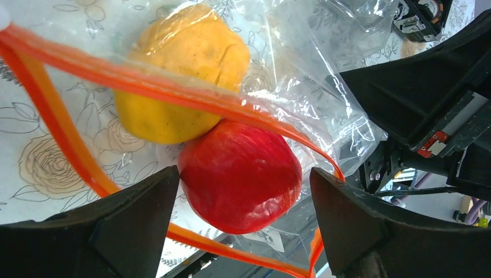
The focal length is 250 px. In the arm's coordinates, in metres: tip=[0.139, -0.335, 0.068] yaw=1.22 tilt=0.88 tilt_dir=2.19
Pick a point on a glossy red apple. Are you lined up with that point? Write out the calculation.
Glossy red apple: at (239, 167)
Where the gripper would land if lowered straight down: (243, 173)
Gap right in the image ≈ -0.005 m
Gap up in the image ≈ 0.006 m
Image right, in the arm's axes = (cos(yaw), sin(yaw)) = (cos(1.22), sin(1.22)) = (0.344, 0.939)
Image up, in the arm's axes = (-sin(yaw), cos(yaw)) = (-0.939, 0.344)
Move = gap right × image right + gap up × image up = -0.005 × (0.344, 0.939) + 0.006 × (-0.939, 0.344) = (-0.007, -0.003) m
Target = tip + move = (0.139, -0.335) + (-0.007, -0.003) = (0.132, -0.338) m
Distance to move = √((-0.007)² + (-0.003)²) = 0.008 m
Lined up (within 0.02 m)? 0.008 < 0.02, so yes
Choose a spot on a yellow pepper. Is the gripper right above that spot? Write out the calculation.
Yellow pepper: at (188, 44)
Where the gripper would land if lowered straight down: (243, 173)
Gap right in the image ≈ -0.022 m
Gap up in the image ≈ 0.075 m
Image right, in the arm's axes = (cos(yaw), sin(yaw)) = (cos(1.22), sin(1.22)) = (0.344, 0.939)
Image up, in the arm's axes = (-sin(yaw), cos(yaw)) = (-0.939, 0.344)
Move = gap right × image right + gap up × image up = -0.022 × (0.344, 0.939) + 0.075 × (-0.939, 0.344) = (-0.078, 0.005) m
Target = tip + move = (0.139, -0.335) + (-0.078, 0.005) = (0.061, -0.330) m
Distance to move = √((-0.078)² + 0.005²) = 0.078 m
Lined up (within 0.02 m)? 0.078 ≥ 0.02, so no
